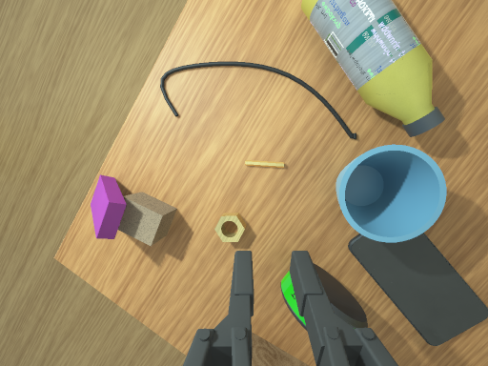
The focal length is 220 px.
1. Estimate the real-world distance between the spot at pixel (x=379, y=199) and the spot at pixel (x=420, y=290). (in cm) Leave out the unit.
11.3
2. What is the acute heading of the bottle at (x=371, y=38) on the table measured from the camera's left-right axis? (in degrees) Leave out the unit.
55
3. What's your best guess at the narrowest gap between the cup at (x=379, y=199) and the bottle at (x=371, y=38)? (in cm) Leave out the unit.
2.8
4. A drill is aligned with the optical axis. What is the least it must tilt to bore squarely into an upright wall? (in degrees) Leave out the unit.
80
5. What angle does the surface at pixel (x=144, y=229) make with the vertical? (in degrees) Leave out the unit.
90
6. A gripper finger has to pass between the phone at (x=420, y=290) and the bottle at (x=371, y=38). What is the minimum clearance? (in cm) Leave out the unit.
8.0
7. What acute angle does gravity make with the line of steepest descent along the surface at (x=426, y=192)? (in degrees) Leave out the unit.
10
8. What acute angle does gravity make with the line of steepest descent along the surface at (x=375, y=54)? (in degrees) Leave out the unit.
59
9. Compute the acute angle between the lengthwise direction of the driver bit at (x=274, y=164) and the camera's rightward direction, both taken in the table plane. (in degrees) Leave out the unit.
3
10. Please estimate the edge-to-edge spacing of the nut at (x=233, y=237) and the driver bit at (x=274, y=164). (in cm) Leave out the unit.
6.0
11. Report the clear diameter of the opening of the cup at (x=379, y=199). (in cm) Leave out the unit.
7.4
